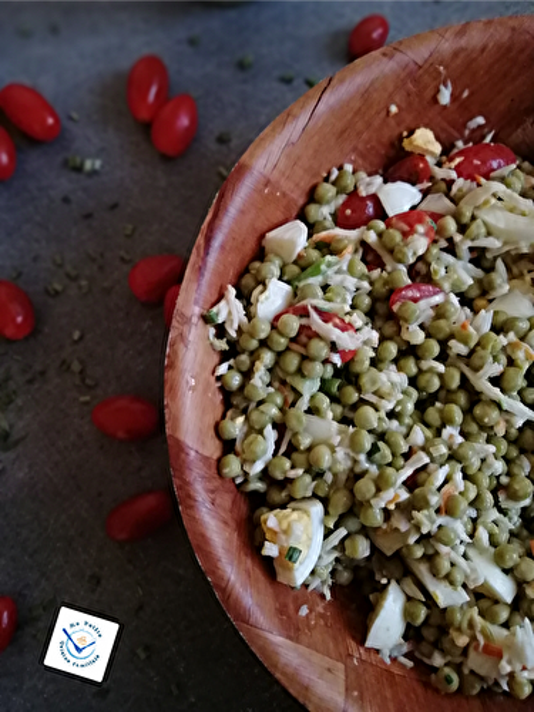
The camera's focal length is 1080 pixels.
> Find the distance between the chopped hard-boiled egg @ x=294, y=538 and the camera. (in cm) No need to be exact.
37cm
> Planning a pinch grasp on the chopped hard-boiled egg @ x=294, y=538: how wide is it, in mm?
20mm
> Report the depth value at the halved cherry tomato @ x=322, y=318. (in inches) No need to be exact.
15in
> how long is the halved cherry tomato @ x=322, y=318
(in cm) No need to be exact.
3cm
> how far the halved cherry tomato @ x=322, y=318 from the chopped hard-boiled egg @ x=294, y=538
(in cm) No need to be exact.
8cm
